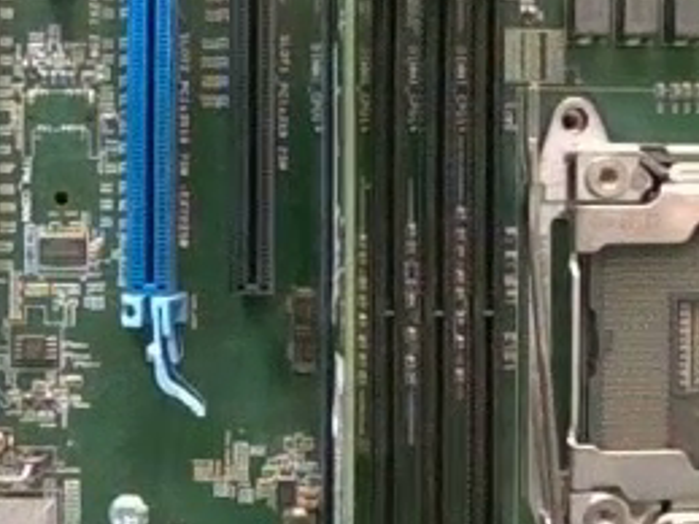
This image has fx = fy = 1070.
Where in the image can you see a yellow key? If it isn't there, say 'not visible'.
not visible
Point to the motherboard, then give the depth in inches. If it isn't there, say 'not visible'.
(103,517), 8.7 inches
